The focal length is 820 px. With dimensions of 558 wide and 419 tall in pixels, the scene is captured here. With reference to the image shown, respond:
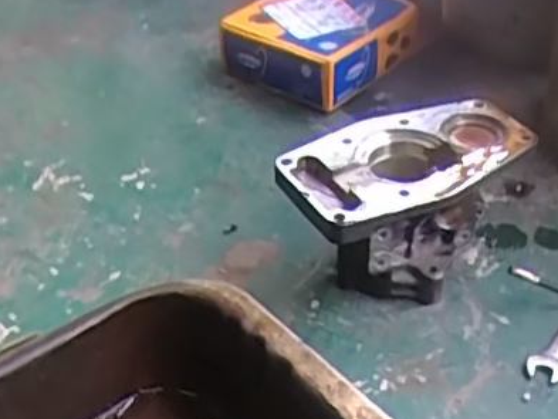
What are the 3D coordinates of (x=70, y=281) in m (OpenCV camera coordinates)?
(-0.178, 0.062, 0.698)

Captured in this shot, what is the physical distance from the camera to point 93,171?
817 millimetres

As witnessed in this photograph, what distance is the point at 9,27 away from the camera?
3.447 feet

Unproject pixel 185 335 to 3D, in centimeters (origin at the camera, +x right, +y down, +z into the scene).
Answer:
(-6.4, 8.6, 55.4)

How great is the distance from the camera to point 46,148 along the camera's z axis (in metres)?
0.844

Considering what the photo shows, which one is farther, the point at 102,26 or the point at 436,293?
the point at 102,26

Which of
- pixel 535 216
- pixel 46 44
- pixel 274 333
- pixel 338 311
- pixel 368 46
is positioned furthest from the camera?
pixel 46 44

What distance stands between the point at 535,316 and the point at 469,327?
58 millimetres

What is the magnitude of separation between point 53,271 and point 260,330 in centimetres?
27.0

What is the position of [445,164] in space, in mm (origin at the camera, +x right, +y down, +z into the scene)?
(134, -37, 656)

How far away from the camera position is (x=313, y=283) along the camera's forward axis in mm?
690

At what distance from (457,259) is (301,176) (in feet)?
0.519

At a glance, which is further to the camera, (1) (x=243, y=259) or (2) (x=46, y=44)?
(2) (x=46, y=44)

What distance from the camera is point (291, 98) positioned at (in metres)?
0.886

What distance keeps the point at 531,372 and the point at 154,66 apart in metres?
0.563

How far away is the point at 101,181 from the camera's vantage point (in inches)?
31.72

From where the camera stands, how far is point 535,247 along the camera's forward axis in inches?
28.32

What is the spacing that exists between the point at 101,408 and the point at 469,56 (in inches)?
26.77

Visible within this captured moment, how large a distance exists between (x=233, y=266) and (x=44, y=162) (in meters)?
0.253

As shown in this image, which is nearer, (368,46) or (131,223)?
(131,223)

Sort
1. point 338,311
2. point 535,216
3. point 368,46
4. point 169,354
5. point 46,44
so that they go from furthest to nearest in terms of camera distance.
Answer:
point 46,44
point 368,46
point 535,216
point 338,311
point 169,354

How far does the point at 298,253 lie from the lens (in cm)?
71.9

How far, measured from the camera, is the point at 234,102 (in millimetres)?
893
